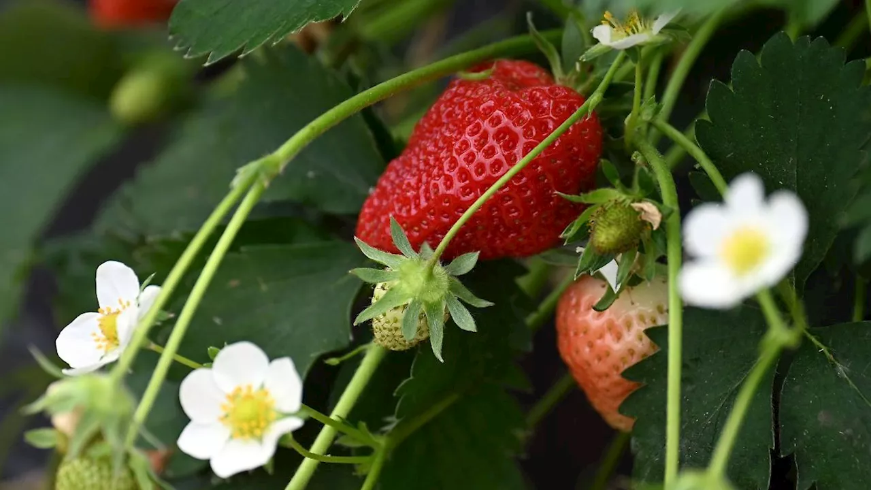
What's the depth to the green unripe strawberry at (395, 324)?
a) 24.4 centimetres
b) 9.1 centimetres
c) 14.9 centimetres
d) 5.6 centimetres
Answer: a
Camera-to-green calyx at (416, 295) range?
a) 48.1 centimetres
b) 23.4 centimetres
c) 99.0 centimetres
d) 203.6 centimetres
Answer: b
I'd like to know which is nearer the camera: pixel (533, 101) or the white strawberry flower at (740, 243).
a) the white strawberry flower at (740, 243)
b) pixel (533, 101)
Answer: a
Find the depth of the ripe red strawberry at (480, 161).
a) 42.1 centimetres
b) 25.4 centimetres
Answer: b
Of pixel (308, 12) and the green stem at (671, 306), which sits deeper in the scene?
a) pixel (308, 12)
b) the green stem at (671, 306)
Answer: a
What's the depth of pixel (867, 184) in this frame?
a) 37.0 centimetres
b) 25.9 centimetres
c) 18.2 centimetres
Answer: b
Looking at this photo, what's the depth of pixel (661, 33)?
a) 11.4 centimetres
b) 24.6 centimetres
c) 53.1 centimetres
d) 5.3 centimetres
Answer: b
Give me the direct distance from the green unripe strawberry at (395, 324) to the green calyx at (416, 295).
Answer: 1.2 centimetres
